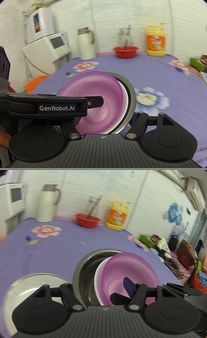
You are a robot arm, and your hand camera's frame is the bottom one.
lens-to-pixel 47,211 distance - 48.2 cm
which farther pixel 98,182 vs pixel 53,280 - pixel 98,182
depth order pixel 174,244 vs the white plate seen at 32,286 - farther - pixel 174,244
